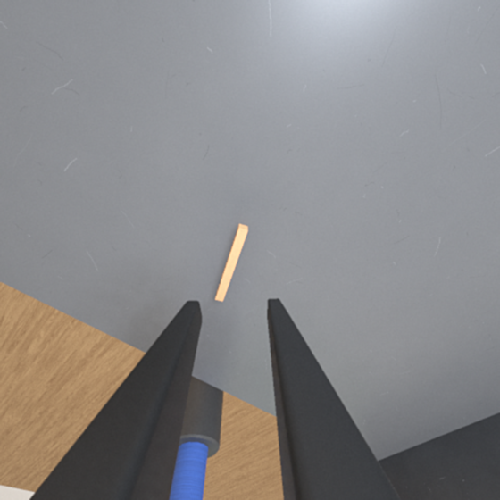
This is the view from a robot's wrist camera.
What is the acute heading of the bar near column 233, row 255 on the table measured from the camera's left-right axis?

Approximately 71 deg.

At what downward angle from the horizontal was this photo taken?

Approximately 63 deg.

